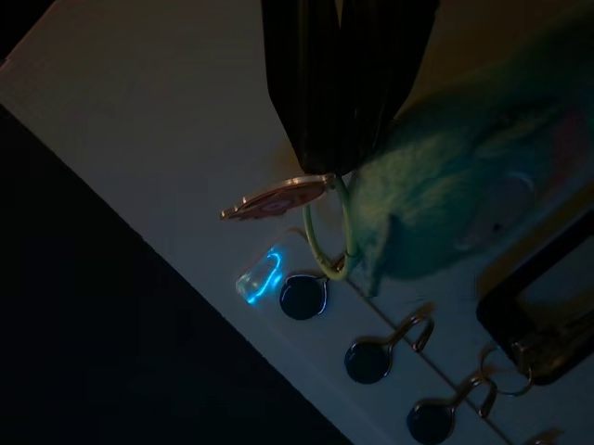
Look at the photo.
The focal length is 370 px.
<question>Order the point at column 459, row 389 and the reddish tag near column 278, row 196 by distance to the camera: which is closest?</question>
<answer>reddish tag near column 278, row 196</answer>
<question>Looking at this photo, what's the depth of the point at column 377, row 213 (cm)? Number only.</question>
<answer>9.0</answer>
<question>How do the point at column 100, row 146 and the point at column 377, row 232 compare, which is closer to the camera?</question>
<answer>point at column 377, row 232</answer>
